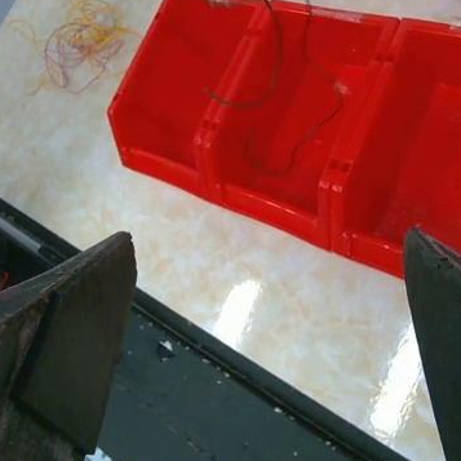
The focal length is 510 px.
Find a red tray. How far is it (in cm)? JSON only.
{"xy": [433, 141], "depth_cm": 41.5}
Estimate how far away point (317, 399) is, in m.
0.390
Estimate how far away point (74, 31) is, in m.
0.665
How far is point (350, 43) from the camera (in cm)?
42.7
